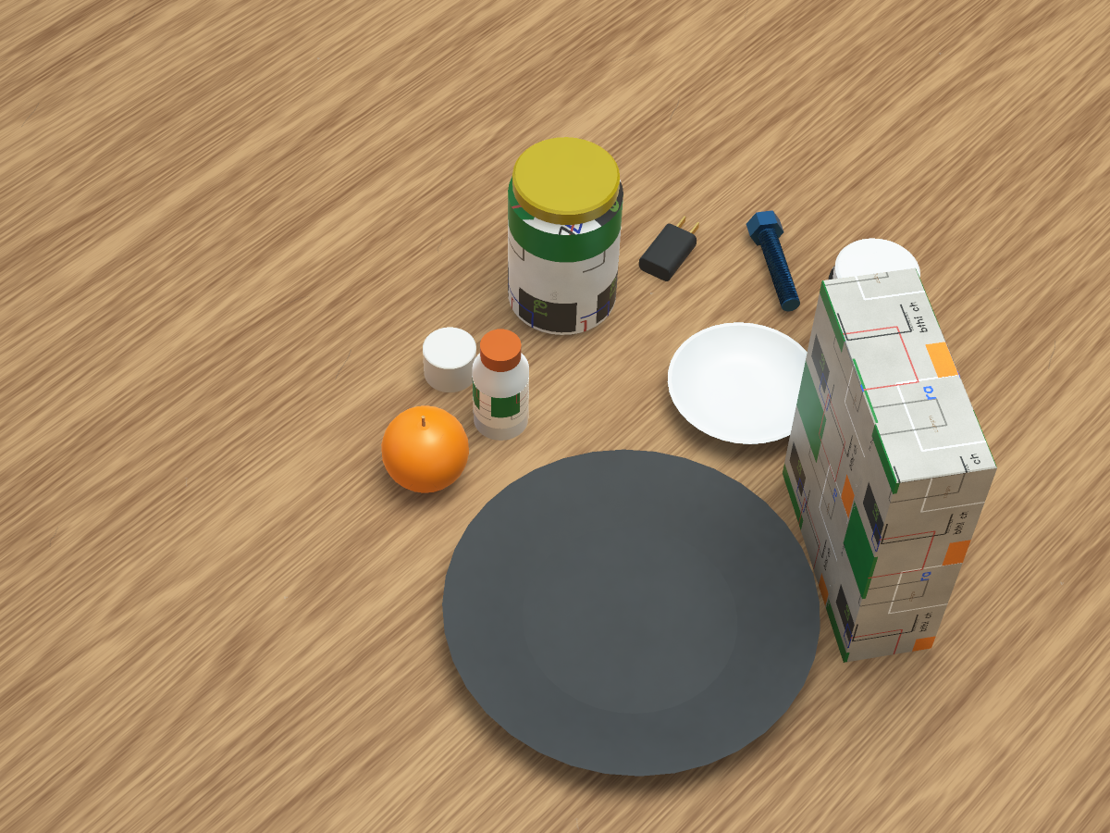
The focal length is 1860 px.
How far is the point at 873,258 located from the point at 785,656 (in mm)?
308

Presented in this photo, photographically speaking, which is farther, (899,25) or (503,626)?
(899,25)

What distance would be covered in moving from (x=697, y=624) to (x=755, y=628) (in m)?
0.040

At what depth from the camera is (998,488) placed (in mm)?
1398

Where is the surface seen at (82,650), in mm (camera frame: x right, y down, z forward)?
(-330, 163, 1300)

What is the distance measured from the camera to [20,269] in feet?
4.946

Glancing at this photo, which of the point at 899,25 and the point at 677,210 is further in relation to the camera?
the point at 899,25

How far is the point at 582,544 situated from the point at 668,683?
0.418 ft

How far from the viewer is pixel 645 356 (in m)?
1.467

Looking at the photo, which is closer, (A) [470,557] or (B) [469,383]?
(A) [470,557]

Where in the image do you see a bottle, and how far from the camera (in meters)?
(500, 386), 1.364 meters

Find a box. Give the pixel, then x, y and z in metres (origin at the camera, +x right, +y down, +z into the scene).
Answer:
[884,464], at (0.203, 0.029, 1.145)

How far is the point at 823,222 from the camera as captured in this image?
1.556 metres

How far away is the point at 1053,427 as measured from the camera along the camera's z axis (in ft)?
4.702

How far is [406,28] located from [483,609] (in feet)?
2.045

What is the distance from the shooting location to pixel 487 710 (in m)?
1.252

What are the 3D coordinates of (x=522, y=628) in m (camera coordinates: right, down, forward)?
(-0.023, 0.150, 1.312)

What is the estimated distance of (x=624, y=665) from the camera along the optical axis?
129.7 cm

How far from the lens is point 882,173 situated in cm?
159.2
